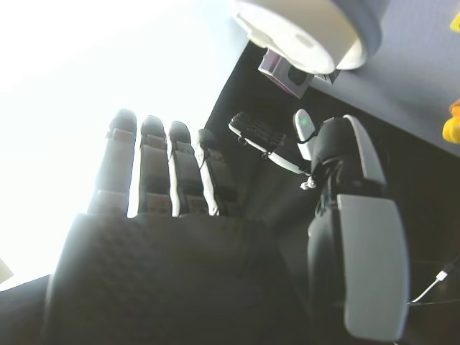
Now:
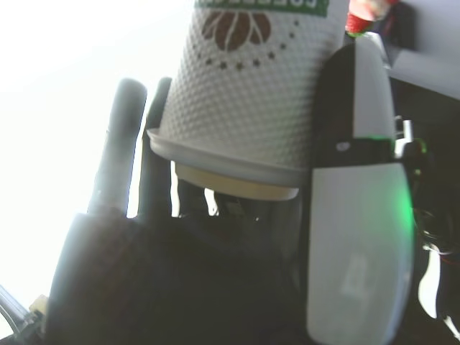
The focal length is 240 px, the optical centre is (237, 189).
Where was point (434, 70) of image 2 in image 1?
[364, 90]
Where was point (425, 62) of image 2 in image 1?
[357, 81]
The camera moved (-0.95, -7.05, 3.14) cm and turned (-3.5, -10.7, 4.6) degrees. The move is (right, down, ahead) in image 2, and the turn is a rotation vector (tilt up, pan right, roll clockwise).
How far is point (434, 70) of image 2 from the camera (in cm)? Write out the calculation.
In image 1: (364, 90)
Lens distortion: too large to triangulate
Estimated depth ≈ 51.6 cm
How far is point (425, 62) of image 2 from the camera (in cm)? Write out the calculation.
In image 1: (357, 81)
Lens distortion: too large to triangulate
Estimated depth ≈ 49.4 cm
